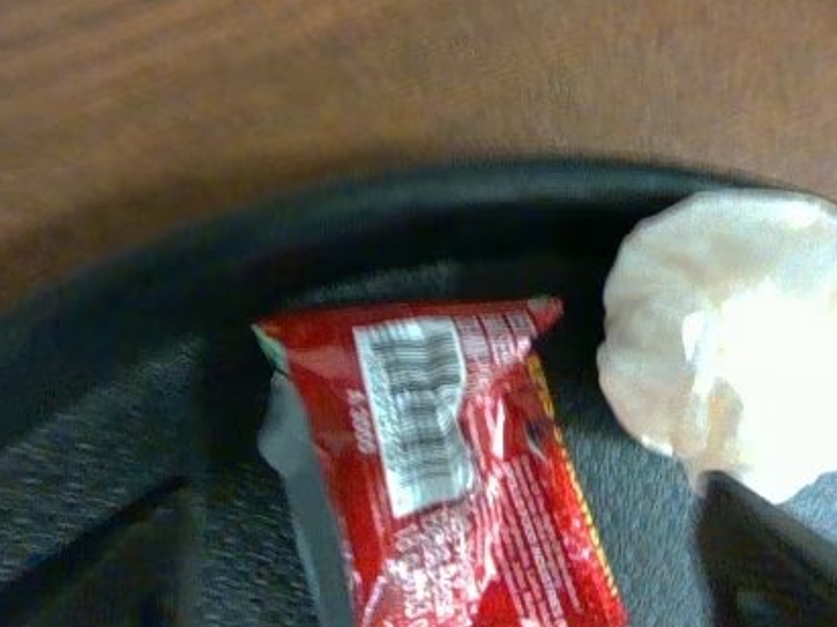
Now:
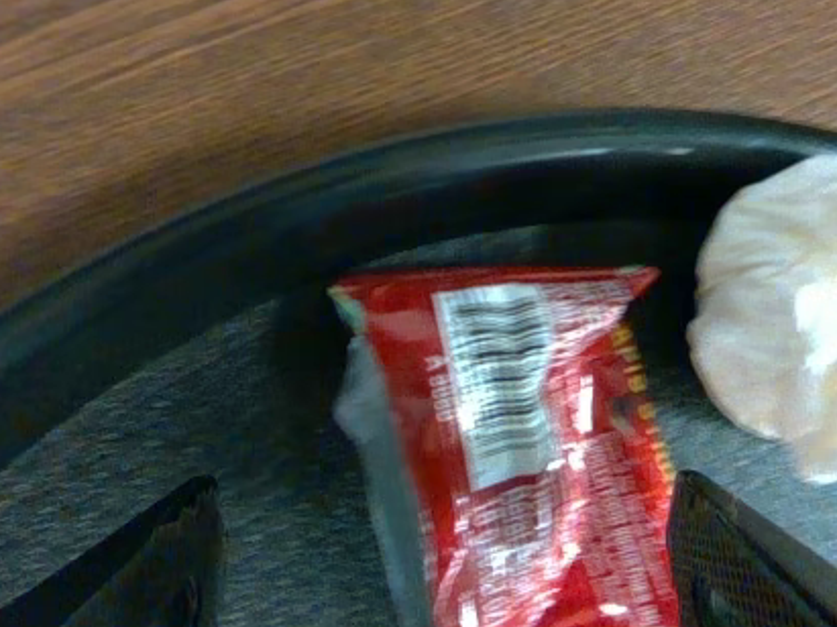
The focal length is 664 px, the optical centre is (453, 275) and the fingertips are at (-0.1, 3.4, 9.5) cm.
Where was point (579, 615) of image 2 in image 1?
out of view
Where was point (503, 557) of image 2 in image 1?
[425, 580]
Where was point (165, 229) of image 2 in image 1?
[90, 276]
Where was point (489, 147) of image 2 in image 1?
[404, 191]
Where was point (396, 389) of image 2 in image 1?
[317, 424]
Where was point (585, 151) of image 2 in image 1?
[491, 195]
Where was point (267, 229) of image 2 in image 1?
[188, 273]
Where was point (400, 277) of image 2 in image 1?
[320, 316]
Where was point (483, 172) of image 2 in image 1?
[398, 214]
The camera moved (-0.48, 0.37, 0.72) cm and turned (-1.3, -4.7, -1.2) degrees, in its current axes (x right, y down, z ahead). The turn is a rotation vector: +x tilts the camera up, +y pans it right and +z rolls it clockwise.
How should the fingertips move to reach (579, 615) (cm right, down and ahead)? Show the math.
Same point in image 1: out of view, so can't triangulate
Depth by eye ≈ 10.7 cm
Right of the camera = (x - centre x) * depth / focal length = (579 - 453) * 10.7 / 664 = 2.0 cm
Down from the camera = (y - centre y) * depth / focal length = (615 - 275) * 10.7 / 664 = 5.5 cm
From the fingertips = (right, down, depth) - fingertips = (2.0, 5.5, 10.7) - (-0.1, 3.4, 9.5) = (2.1, 2.1, 1.2) cm
Would closing now pinch that exact spot? no
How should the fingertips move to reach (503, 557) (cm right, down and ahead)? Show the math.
Same point in image 1: (425, 580)
Lens distortion: small
Without the rotation = (425, 580) rotated by (1.3, 4.7, 1.2) degrees = (473, 562)
Disparity in x = 473 - 503 = -30 px
Pixels from centre = 473 - 453 = 20 px
Depth = (focal length * move right - pixels from centre * move ahead) / disparity = (664 * (-0.48) - 20 * 0.72) / (-30) = (-318.72 - 14.4) / (-30) = -333.12 / (-30) = 11.1 cm
Right of the camera = (x - centre x) * depth / focal length = (503 - 453) * 11.1 / 664 = 0.8 cm
Down from the camera = (y - centre y) * depth / focal length = (557 - 275) * 11.1 / 664 = 4.7 cm
From the fingertips = (right, down, depth) - fingertips = (0.8, 4.7, 11.1) - (-0.1, 3.4, 9.5) = (0.9, 1.3, 1.6) cm
Would closing now pinch that exact spot? no
